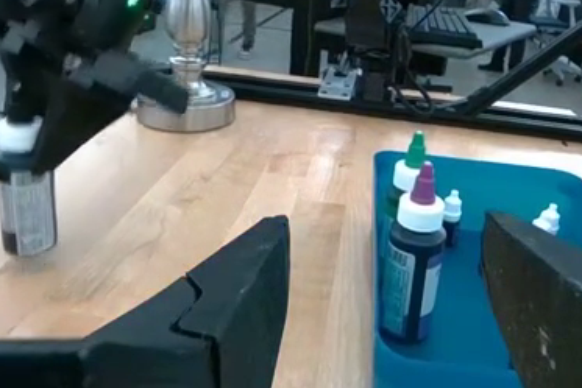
In the tool frame, what's the up/down move from the current aim to the blue tray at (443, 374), in centimeters? Positive means down.
12.8
To grab the green cap at (415, 141), do I steer left or right?
right
How far must you still advance to be level with the purple cap at (422, 195), in centimeters?
18.0
Which way, and how far, should the hand shift sideways to be centered on the purple cap at (422, 195), in centimeters? Count right as positive.
4.2
find the forward offset of the green cap at (415, 141) from the fingertips along the gripper's pointing direction
[centimeters]
23.4
Which way to the blue tray from the tool tip, left or right?
right
